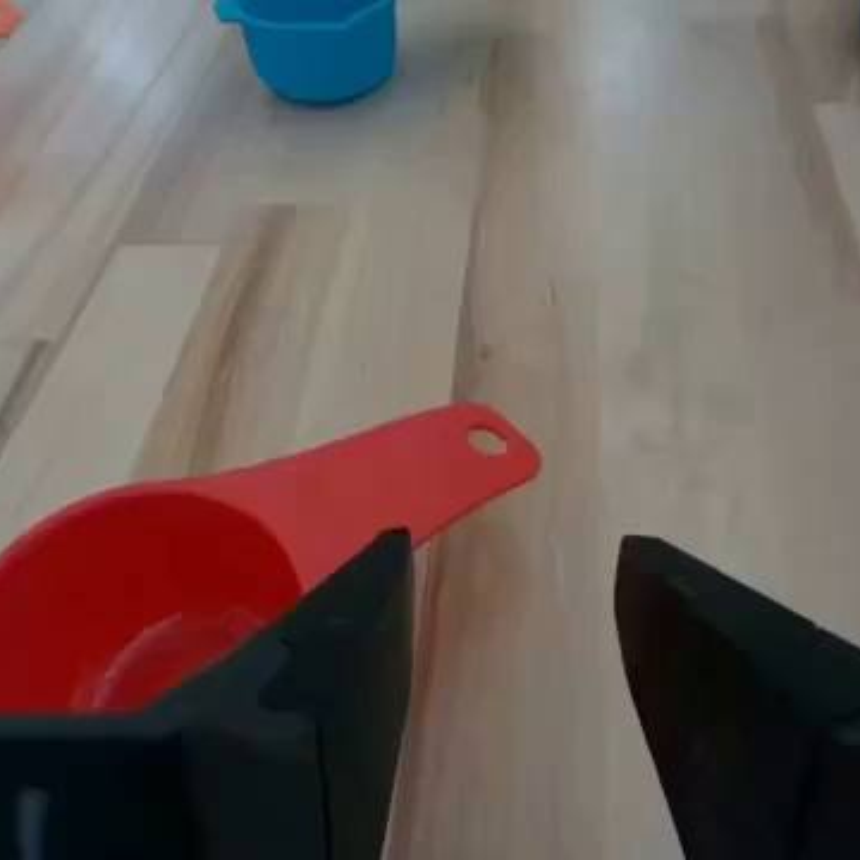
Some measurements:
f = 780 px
Q1. which way to nudge the arm for the red cup at (163, 596), left or right
A1. Left

Q2. Using the camera on my hand, how far up or down is the red cup at (163, 596) from where I point?
A2. Down: 1.8in

Q3. how far away is the red cup at (163, 596) from the camera in this shot
A3. Around 7.5in

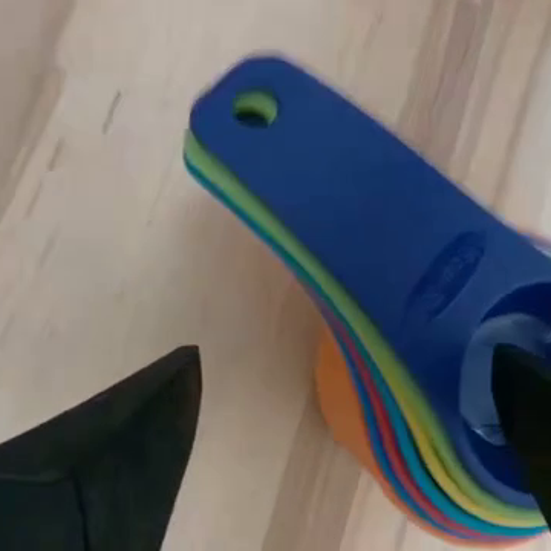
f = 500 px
Q4. which way to nudge the arm for the cups at (432, 352), left or right
A4. Right

Q5. how far away is the cups at (432, 352) from the camera in this shot
A5. Around 4.2in

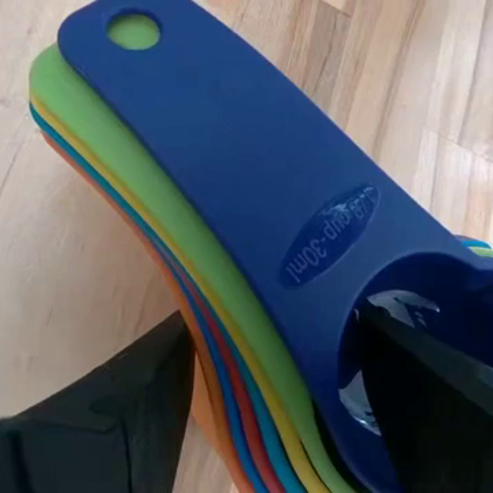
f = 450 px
Q6. how far away is the dark blue cup at (311, 233) from the camera in this shot
A6. Around 3.2in

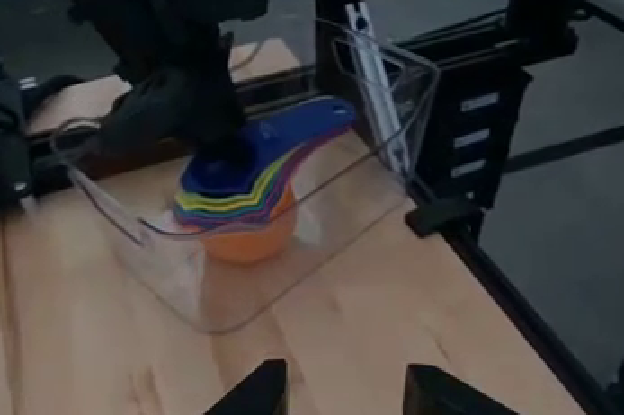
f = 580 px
Q7. how far away is the measuring cups at (245, 189) from the camera in this shot
A7. Around 16.2in

